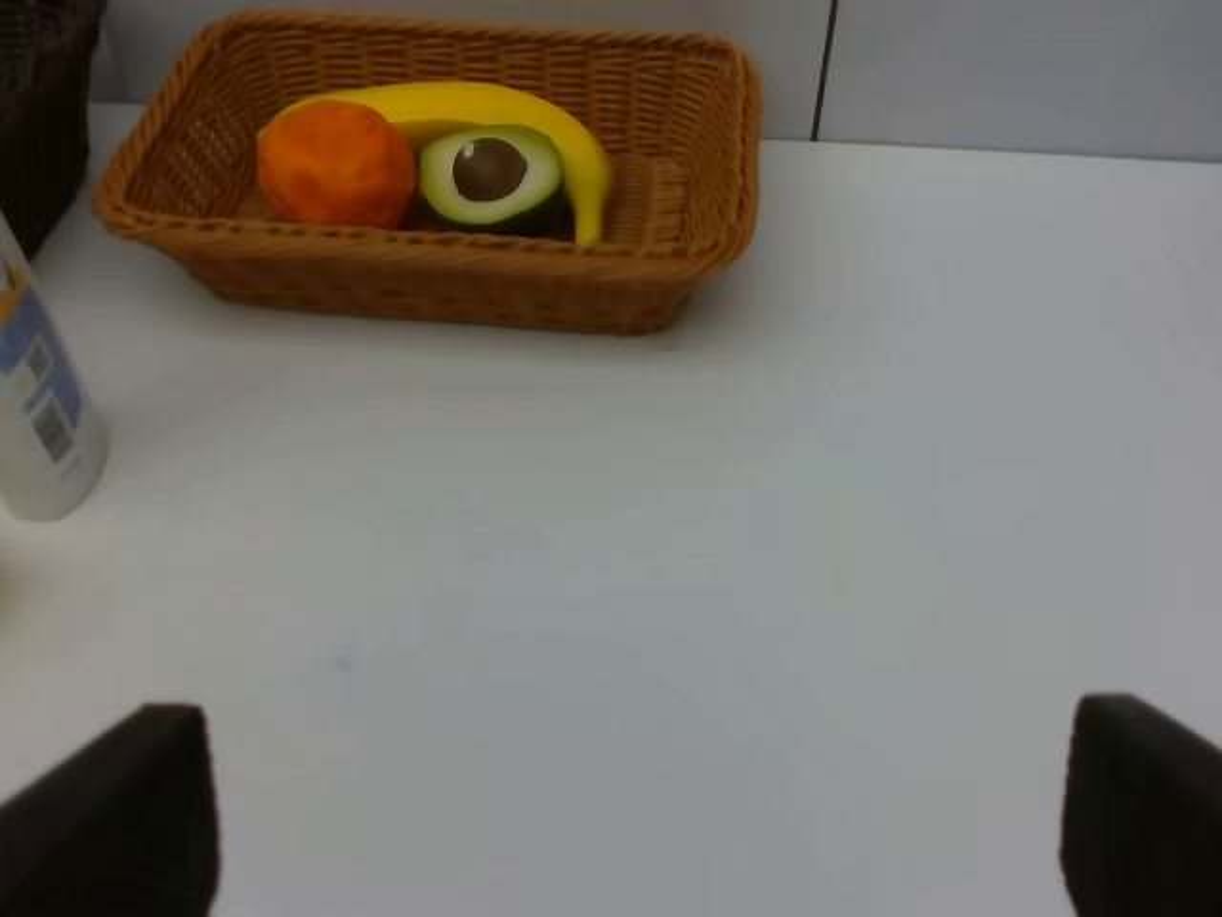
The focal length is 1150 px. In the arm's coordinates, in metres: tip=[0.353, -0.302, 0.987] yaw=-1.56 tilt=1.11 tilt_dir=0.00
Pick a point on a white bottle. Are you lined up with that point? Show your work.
White bottle: at (39, 402)
Spot straight below the gripper: below the picture
Gap right in the picture ≈ -0.217 m
Gap up in the picture ≈ 0.259 m
Picture right, in the arm's axes = (cos(yaw), sin(yaw)) = (cos(-1.56), sin(-1.56)) = (0.011, -1.000)
Picture up, in the arm's axes = (-sin(yaw), cos(yaw)) = (1.000, 0.011)
Move = gap right × picture right + gap up × picture up = -0.217 × (0.011, -1.000) + 0.259 × (1.000, 0.011) = (0.257, 0.220) m
Goal = tip + move = (0.353, -0.302) + (0.257, 0.220) = (0.610, -0.082) m
Distance to move = √(0.257² + 0.220²) = 0.338 m
Lined up (within 0.02 m)? 0.338 ≥ 0.02, so no
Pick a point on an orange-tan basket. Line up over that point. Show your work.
Orange-tan basket: at (461, 295)
Spot straight below the gripper: below the picture
Gap right in the picture ≈ -0.064 m
Gap up in the picture ≈ 0.357 m
Picture right, in the arm's axes = (cos(yaw), sin(yaw)) = (cos(-1.56), sin(-1.56)) = (0.011, -1.000)
Picture up, in the arm's axes = (-sin(yaw), cos(yaw)) = (1.000, 0.011)
Move = gap right × picture right + gap up × picture up = -0.064 × (0.011, -1.000) + 0.357 × (1.000, 0.011) = (0.356, 0.068) m
Goal = tip + move = (0.353, -0.302) + (0.356, 0.068) = (0.709, -0.234) m
Distance to move = √(0.356² + 0.068²) = 0.362 m
Lined up to begin with (within 0.02 m)? 0.362 ≥ 0.02, so no
